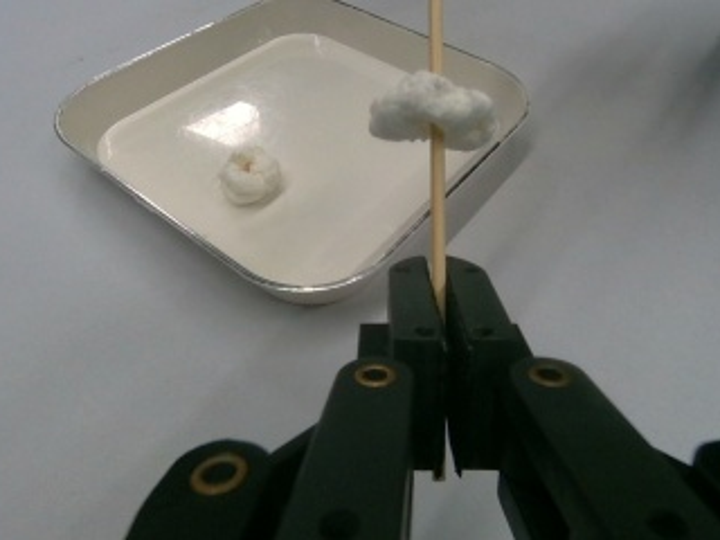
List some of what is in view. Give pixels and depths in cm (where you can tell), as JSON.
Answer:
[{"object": "white square tray", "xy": [129, 86], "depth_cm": 21.3}, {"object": "thin wooden skewer", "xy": [437, 203]}]

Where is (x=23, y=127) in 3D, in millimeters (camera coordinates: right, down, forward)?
(-145, -62, 215)

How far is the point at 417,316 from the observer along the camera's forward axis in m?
0.081

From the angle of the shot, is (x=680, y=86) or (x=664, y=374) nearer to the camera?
(x=664, y=374)

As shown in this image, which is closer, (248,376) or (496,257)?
(248,376)

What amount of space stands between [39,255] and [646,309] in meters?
0.209

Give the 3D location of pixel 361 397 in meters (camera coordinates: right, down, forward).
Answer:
(0.000, 0.017, 0.065)

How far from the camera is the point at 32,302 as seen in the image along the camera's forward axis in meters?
0.161

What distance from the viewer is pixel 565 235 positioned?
18.0 centimetres

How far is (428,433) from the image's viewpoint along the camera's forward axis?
0.075 m

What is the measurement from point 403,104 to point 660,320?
0.423 ft

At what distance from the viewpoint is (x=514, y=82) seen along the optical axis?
20.9cm

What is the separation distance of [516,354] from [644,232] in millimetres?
140

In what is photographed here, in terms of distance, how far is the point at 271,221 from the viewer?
0.591 ft

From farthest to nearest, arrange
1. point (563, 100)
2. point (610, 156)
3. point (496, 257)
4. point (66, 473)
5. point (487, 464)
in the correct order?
1. point (563, 100)
2. point (610, 156)
3. point (496, 257)
4. point (66, 473)
5. point (487, 464)

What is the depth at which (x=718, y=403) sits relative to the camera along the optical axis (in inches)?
5.51

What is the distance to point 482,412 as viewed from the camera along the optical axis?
0.237 ft

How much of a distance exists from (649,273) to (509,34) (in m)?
0.170
